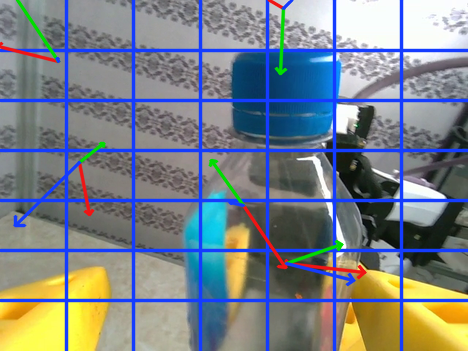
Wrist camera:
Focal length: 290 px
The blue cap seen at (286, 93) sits 6.1 centimetres from the gripper's fingertips.
